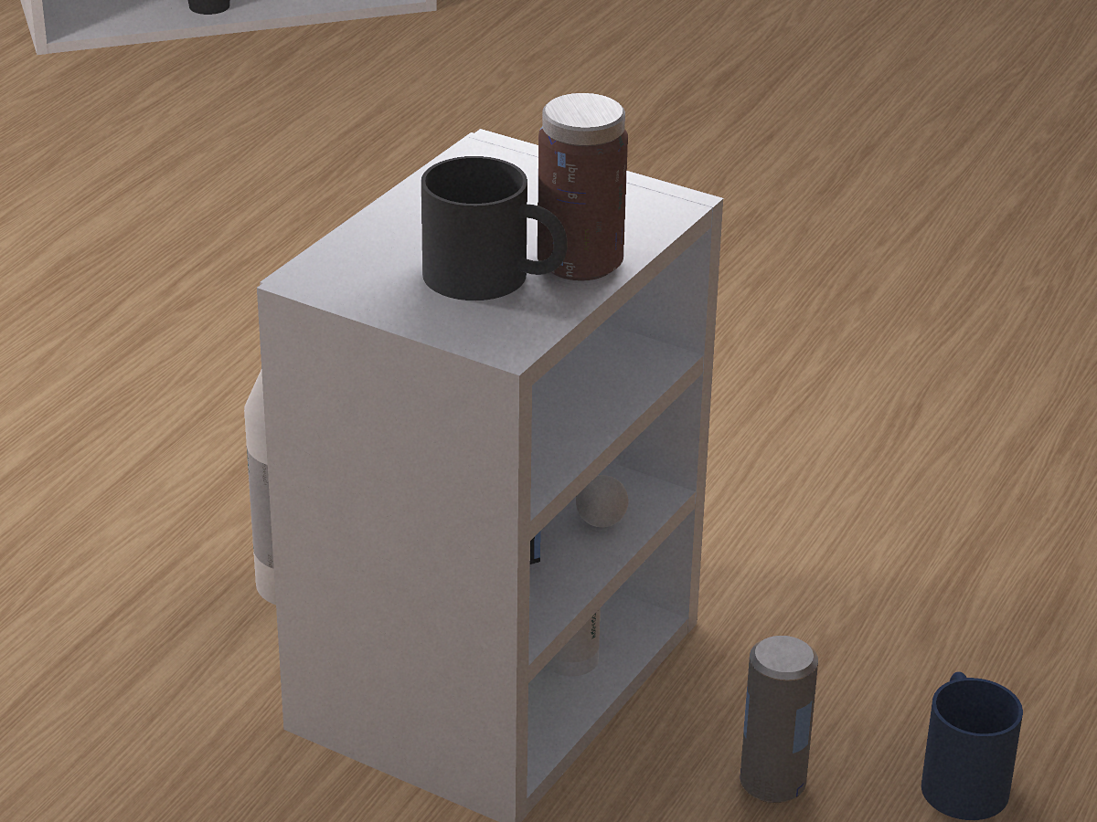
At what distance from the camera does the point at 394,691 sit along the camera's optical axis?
1860 mm

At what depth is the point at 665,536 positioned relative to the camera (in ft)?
6.419

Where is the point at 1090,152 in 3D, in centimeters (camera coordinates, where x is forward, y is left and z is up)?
(285.2, -64.9, 31.1)

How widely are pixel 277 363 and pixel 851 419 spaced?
785 millimetres

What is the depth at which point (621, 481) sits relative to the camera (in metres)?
1.997

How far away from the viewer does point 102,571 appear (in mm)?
2132

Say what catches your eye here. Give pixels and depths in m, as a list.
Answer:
- can [778, 718]: 1.838 m

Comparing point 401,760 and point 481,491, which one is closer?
point 481,491

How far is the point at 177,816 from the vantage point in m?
1.868

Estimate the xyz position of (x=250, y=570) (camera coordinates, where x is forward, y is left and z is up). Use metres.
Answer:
(2.137, 0.267, -0.143)

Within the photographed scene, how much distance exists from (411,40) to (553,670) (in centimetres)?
131.1

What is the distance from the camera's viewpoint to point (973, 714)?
75.01 inches

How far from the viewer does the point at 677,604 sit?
2.059 metres

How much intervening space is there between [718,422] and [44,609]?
68.4 centimetres

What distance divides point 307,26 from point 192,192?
0.472 m

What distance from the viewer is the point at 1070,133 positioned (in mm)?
2892

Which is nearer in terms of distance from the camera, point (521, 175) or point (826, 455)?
point (521, 175)

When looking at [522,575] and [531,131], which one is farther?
[531,131]
